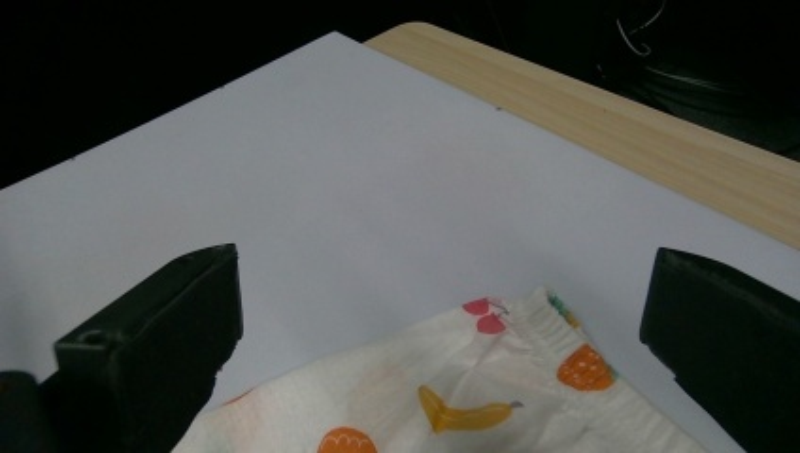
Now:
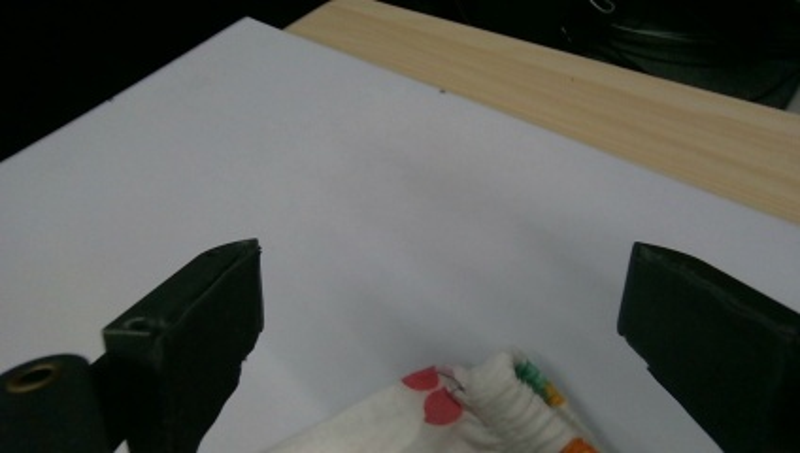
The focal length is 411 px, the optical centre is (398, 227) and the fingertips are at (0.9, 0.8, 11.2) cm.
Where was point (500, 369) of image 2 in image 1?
[538, 295]
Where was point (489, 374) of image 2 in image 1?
[529, 299]
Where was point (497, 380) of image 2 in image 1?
[535, 302]
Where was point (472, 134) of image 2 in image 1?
[522, 145]
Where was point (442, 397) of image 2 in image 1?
[490, 319]
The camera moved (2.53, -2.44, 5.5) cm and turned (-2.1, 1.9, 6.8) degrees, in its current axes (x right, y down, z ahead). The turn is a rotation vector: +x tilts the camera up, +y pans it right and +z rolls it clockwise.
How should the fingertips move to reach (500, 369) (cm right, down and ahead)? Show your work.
In image 1: (538, 295)
Lens distortion: small
With the camera's turn undone = (538, 295) rotated by (2.1, -1.9, -6.8) degrees = (528, 263)
Parallax in y = 263 - 369 = -106 px
Pixels from centre = 263 - 227 = 36 px
Depth = (focal length * move down - pixels from centre * move ahead) / parallax = (411 * (-2.44) - 36 * 5.5) / (-106) = (-1002.84 - 198) / (-106) = -1200.84 / (-106) = 11.3 cm
Right of the camera = (x - centre x) * depth / focal length = (500 - 398) * 11.3 / 411 = 2.8 cm
Down from the camera = (y - centre y) * depth / focal length = (369 - 227) * 11.3 / 411 = 3.9 cm
From the fingertips = (right, down, depth) - fingertips = (2.8, 3.9, 11.3) - (0.9, 0.8, 11.2) = (1.9, 3.1, 0.1) cm
Is that point where the fingertips would close? no
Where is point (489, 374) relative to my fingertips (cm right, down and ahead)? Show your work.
In image 1: (529, 299)
Lens distortion: small
With the camera's turn undone = (529, 299) rotated by (2.1, -1.9, -6.8) degrees = (520, 268)
Parallax in y = 268 - 374 = -106 px
Pixels from centre = 268 - 227 = 41 px
Depth = (focal length * move down - pixels from centre * move ahead) / parallax = (411 * (-2.44) - 41 * 5.5) / (-106) = (-1002.84 - 225.5) / (-106) = -1228.34 / (-106) = 11.6 cm
Right of the camera = (x - centre x) * depth / focal length = (489 - 398) * 11.6 / 411 = 2.6 cm
Down from the camera = (y - centre y) * depth / focal length = (374 - 227) * 11.6 / 411 = 4.1 cm
From the fingertips = (right, down, depth) - fingertips = (2.6, 4.1, 11.6) - (0.9, 0.8, 11.2) = (1.7, 3.3, 0.4) cm
Is that point where the fingertips would close? no
